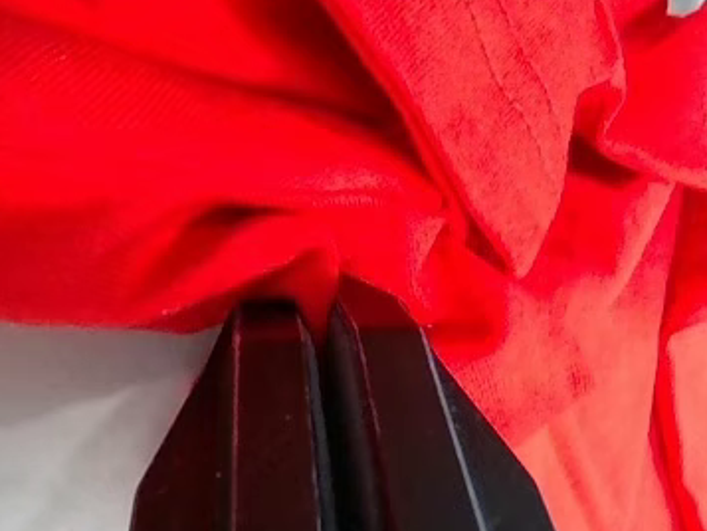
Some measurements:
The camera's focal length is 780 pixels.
Prompt: What's the distance to the spot at (399, 254) from the camera position? Report lengths in inches. No need to be exact. Digits only.
Response: 4

Prompt: What's the distance to the spot at (418, 212) from the camera position? Report lengths in inches. No need to be exact. Digits only.
Response: 4

Prompt: What's the distance to the spot at (78, 284) from the camera position? Report lengths in inches. No need to be exact. Digits only.
Response: 3

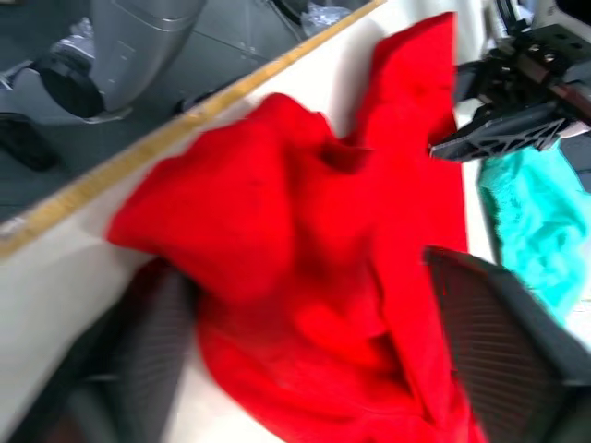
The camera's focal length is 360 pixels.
Prompt: What's the distance to the spot at (321, 316) from the camera position? Report lengths in inches. No need to be exact. Digits only.
Response: 4

Prompt: What's the distance to the spot at (473, 279) from the camera position? Report lengths in inches. No need to be exact. Digits only.
Response: 3

Prompt: What's the distance to the spot at (553, 234) from the camera position? Report lengths in inches. No need to be exact. Digits only.
Response: 13

